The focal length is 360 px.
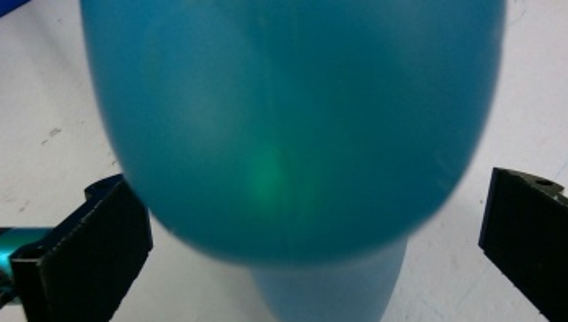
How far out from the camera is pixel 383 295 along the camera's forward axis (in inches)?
6.54

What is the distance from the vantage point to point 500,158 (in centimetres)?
19.3

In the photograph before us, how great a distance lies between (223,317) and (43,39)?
309 millimetres

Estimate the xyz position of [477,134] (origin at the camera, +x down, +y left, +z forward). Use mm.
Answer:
(-15, -109, 202)

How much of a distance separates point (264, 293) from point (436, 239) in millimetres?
89

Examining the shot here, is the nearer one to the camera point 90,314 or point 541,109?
point 90,314

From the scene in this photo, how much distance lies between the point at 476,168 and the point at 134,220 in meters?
0.175

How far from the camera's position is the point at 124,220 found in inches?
3.41

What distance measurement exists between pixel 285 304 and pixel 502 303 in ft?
0.317

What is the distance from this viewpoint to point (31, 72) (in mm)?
296

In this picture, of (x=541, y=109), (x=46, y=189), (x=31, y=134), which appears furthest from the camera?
(x=31, y=134)

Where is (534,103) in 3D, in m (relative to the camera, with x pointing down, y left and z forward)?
(-0.034, -0.146, 0.208)

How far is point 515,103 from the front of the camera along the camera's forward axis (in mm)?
210

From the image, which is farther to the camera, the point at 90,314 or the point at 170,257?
the point at 170,257

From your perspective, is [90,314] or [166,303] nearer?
[90,314]

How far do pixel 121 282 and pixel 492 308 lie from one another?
6.08 inches

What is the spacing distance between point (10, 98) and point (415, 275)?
1.071 ft

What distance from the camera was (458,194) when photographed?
7.33 inches

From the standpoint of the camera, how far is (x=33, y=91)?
28.2 centimetres

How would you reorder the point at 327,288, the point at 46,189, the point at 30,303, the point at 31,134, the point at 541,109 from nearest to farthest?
the point at 30,303 < the point at 327,288 < the point at 541,109 < the point at 46,189 < the point at 31,134

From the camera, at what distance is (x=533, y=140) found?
0.196 meters

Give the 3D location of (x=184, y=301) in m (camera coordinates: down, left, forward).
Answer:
(0.071, 0.050, 0.177)

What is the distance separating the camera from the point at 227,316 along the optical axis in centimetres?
17.1
